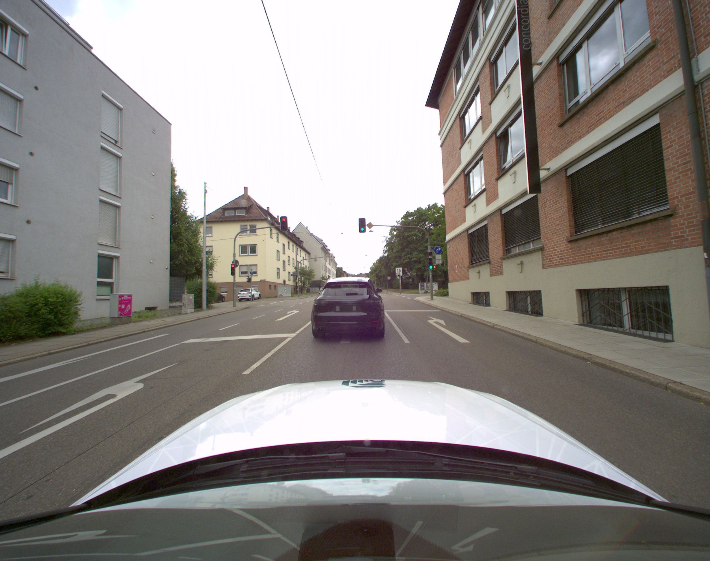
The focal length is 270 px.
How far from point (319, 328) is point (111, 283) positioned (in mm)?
14153

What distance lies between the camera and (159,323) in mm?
11548

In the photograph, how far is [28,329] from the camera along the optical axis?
816 cm

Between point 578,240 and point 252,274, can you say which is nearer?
point 578,240

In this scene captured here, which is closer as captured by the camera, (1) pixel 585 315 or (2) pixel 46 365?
(2) pixel 46 365

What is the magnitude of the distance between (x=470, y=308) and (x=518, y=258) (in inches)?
127

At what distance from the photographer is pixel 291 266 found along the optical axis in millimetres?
51481

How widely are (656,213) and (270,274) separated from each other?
38998 millimetres

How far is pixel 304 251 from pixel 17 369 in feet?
192

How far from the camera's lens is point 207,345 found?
7.03m

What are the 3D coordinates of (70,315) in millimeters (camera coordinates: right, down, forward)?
(-10146, 1268, 9301)

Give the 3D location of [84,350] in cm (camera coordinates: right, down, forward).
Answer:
(-760, 195, 732)

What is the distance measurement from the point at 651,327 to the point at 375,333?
6443mm

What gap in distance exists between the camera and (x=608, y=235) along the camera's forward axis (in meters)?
6.94

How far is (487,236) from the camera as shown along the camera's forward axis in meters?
13.6

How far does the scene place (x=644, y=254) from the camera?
238 inches

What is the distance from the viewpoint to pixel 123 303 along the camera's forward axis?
1134 centimetres

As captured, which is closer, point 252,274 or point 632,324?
point 632,324

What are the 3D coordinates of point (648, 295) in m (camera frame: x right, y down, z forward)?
(6.64, 0.39, 6.12)

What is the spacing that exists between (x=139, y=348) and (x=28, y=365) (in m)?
1.99

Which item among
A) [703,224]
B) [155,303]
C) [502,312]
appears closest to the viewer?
[703,224]

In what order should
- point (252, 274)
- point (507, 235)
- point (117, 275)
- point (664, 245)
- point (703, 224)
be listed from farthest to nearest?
1. point (252, 274)
2. point (117, 275)
3. point (507, 235)
4. point (664, 245)
5. point (703, 224)

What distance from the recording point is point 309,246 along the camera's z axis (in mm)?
69161
